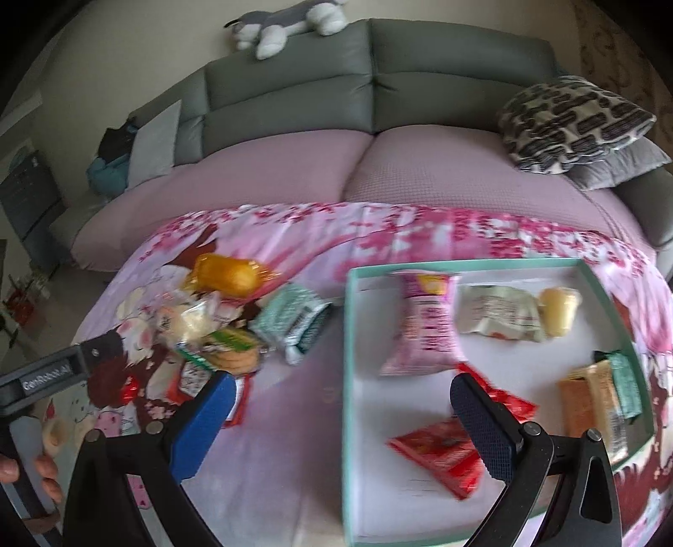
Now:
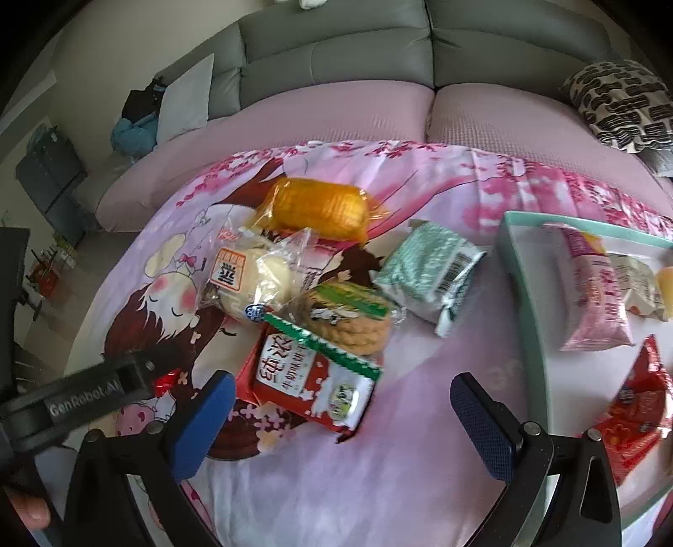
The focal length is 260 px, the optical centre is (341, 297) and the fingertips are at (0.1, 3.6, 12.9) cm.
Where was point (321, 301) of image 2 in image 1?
[212, 340]
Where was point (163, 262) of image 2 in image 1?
[129, 309]
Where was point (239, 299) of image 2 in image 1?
[172, 339]
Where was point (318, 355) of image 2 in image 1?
[212, 374]
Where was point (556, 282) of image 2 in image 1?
[394, 320]
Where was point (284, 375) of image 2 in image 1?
[194, 385]
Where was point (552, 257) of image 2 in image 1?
[397, 299]
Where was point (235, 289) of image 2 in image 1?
[170, 333]
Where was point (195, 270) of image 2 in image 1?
[150, 317]
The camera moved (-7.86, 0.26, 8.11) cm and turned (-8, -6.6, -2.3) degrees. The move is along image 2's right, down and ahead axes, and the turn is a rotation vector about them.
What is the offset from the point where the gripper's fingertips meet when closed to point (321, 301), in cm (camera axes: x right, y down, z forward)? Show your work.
In image 1: (212, 340)
Lens distortion: too large to triangulate
Depth ≈ 13.6 cm
Right of the camera = (x - centre x) × depth / focal length = (321 - 341) × 13.6 / 260 = -1.0 cm
Down from the camera = (y - centre y) × depth / focal length = (301 - 297) × 13.6 / 260 = 0.2 cm
Offset = (right, down, depth) - fingertips = (-1.0, 0.2, 13.6) - (0.1, 3.6, 12.9) = (-1.1, -3.4, 0.7) cm
Between the fingers? no
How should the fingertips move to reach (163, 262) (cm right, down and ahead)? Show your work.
In image 1: (129, 309)
Lens distortion: too large to triangulate
Depth ≈ 24.5 cm
Right of the camera ≈ -20.3 cm
Down from the camera ≈ -3.9 cm
Offset = (right, down, depth) - fingertips = (-20.3, -3.9, 24.5) - (0.1, 3.6, 12.9) = (-20.4, -7.5, 11.6) cm
Between the fingers? no
